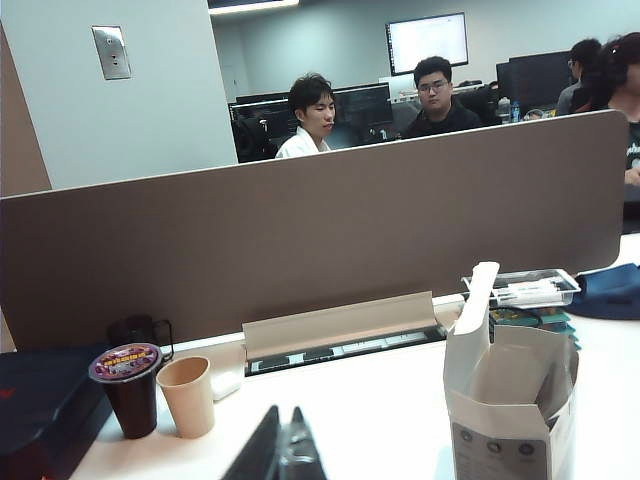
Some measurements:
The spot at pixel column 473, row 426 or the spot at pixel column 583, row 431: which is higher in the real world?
spot at pixel column 473, row 426
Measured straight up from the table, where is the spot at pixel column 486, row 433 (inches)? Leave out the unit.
6.0
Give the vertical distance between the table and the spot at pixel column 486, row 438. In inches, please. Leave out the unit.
5.8
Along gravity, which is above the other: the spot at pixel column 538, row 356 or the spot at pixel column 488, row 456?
spot at pixel column 538, row 356
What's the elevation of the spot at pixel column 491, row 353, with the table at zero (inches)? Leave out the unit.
6.1
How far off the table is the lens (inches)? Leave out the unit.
16.6
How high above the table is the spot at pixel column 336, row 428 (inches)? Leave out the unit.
0.0
